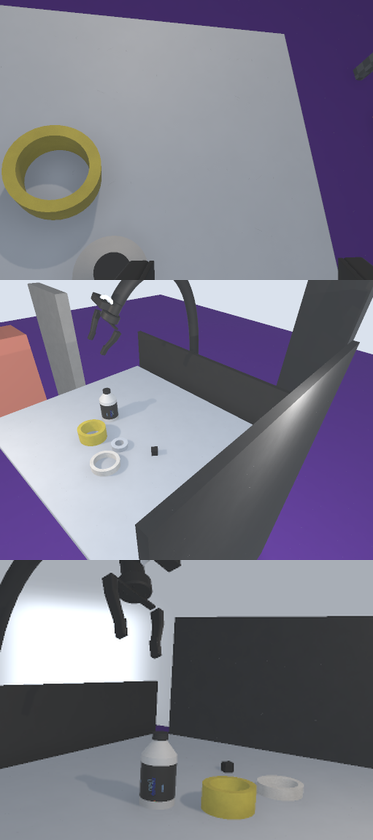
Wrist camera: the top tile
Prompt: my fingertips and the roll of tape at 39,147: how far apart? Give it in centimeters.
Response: approx 34.6 centimeters

